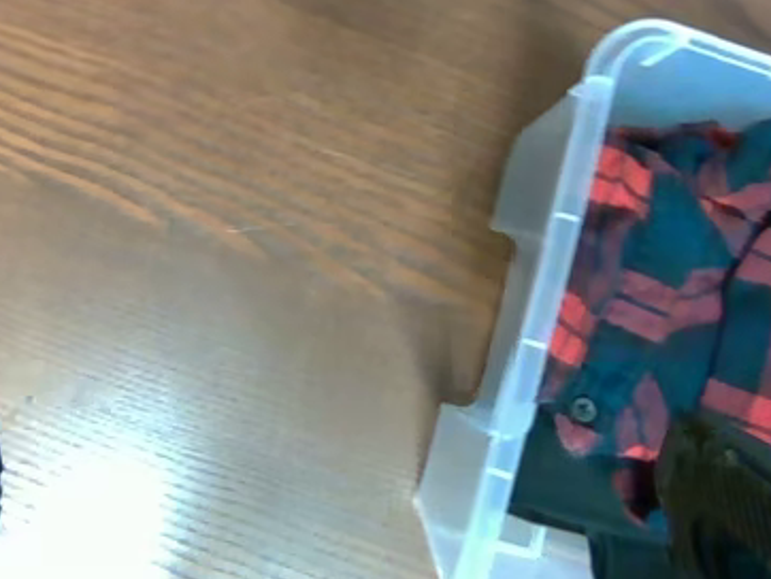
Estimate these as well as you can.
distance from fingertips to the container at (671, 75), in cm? around 27.2 cm
